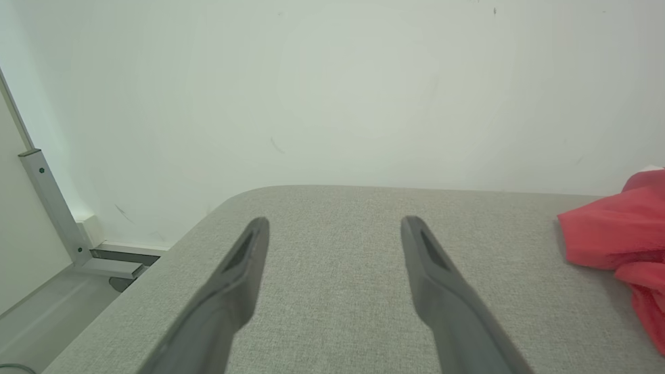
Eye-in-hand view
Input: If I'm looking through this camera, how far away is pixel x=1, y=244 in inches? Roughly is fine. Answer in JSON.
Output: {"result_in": 26}
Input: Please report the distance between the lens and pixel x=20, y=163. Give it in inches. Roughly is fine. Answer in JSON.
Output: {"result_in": 28}
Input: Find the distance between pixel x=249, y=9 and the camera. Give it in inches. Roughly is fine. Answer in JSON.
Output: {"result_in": 25}
